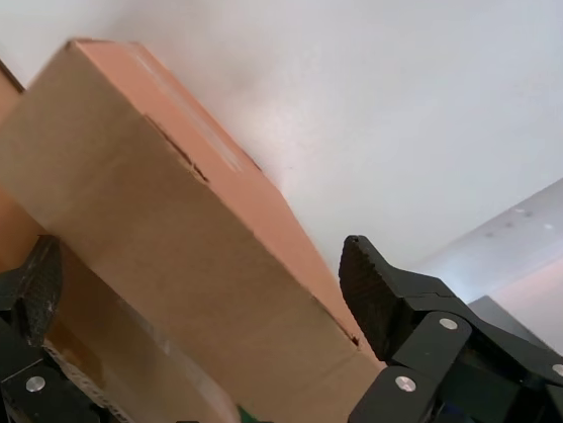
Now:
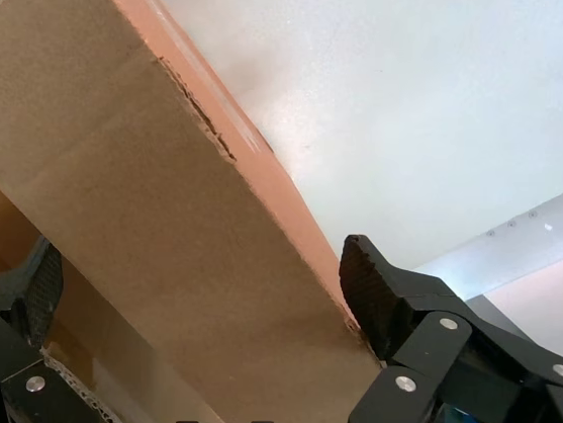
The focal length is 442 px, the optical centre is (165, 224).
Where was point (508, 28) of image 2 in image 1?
[463, 51]
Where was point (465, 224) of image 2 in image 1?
[447, 228]
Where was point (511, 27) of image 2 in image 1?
[465, 50]
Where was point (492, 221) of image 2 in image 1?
[472, 224]
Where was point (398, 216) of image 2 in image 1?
[382, 224]
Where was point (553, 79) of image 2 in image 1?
[510, 93]
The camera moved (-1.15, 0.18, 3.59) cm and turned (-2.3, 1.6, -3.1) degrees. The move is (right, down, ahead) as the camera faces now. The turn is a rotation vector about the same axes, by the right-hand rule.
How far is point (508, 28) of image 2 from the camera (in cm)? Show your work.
Match in image 1: (463, 51)
Lens distortion: small
With the camera's turn undone = (463, 51) rotated by (2.3, -1.6, 3.1) degrees = (459, 50)
Shift in x = 459 - 508 = -49 px
Pixels from centre = 459 - 165 = 294 px
Depth = (focal length * move right - pixels from centre * move ahead) / shift = (442 * (-1.15) - 294 * 3.59) / (-49) = (-508.3 - 1055.46) / (-49) = -1563.76 / (-49) = 31.9 cm
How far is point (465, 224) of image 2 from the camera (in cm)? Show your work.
Match in image 1: (447, 228)
Lens distortion: small
With the camera's turn undone = (447, 228) rotated by (2.3, -1.6, 3.1) degrees = (430, 225)
Shift in x = 430 - 465 = -35 px
Pixels from centre = 430 - 165 = 265 px
Depth = (focal length * move right - pixels from centre * move ahead) / shift = (442 * (-1.15) - 265 * 3.59) / (-35) = (-508.3 - 951.35) / (-35) = -1459.65 / (-35) = 41.7 cm
